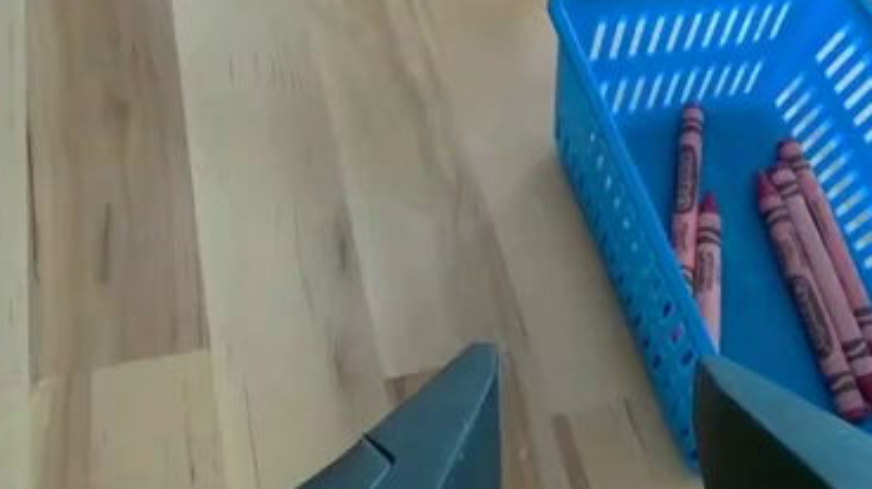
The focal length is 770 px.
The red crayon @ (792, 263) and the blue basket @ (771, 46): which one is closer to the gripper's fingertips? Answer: red crayon
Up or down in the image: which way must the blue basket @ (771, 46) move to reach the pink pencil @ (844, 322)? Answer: down
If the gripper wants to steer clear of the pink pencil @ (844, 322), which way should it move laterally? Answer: left
